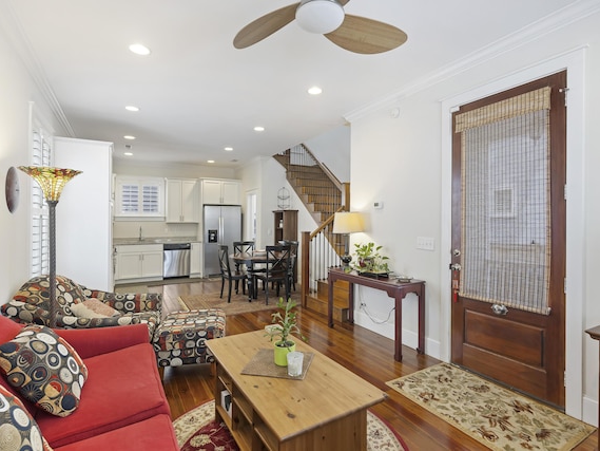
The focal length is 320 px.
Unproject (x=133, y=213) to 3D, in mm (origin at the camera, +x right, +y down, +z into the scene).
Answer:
(-4013, -280, 7813)

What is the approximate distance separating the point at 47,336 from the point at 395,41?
8.50ft

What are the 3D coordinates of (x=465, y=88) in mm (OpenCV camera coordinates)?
(1572, -1300, 3045)

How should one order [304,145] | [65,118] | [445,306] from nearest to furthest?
1. [445,306]
2. [65,118]
3. [304,145]

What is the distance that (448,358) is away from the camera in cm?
316

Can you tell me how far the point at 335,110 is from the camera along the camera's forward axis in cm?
433

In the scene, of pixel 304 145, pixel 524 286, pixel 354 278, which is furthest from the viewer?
pixel 304 145

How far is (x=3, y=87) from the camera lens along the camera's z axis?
8.07 feet

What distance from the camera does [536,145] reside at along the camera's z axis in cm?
251

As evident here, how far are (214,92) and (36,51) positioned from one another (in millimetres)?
1598

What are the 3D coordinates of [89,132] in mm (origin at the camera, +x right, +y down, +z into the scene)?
(-3522, -1552, 5421)

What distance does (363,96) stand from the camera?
3.86m

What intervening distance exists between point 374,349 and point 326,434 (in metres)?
2.18

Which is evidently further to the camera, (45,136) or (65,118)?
(65,118)

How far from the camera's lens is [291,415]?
146 centimetres

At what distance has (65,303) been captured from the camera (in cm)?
274

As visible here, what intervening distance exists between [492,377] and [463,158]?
1959 millimetres

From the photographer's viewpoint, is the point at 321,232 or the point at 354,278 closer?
the point at 354,278

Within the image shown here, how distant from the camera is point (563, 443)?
199 centimetres

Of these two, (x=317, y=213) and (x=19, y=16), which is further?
(x=317, y=213)

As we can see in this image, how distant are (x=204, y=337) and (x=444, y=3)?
3.15 meters

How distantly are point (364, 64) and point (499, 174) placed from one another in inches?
62.1

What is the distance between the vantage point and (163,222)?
8.19m
